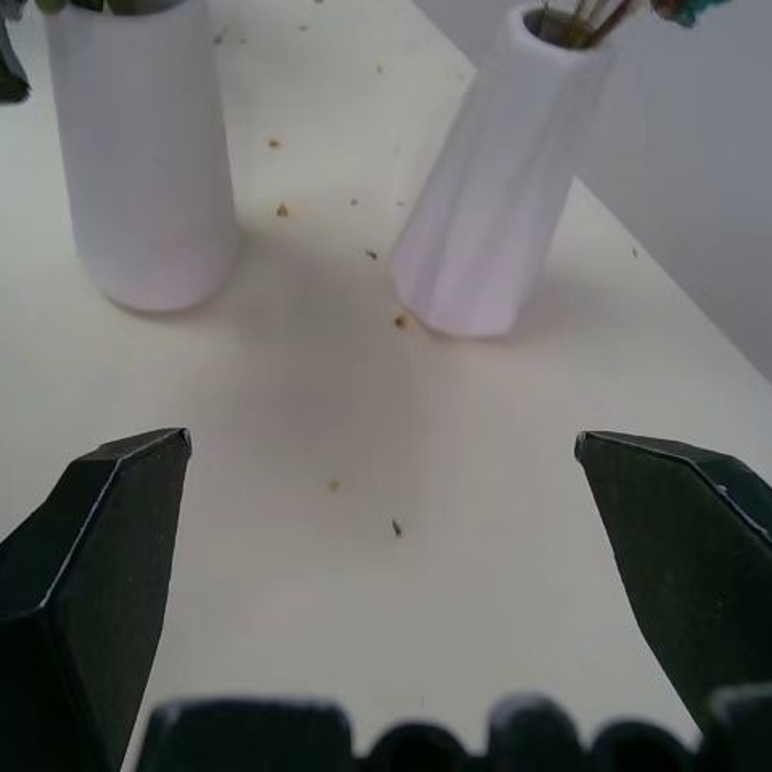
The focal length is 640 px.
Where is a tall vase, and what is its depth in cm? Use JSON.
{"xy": [137, 95], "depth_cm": 22.7}
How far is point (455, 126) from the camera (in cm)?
27.0
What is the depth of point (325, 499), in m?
0.281
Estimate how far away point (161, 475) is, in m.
0.088
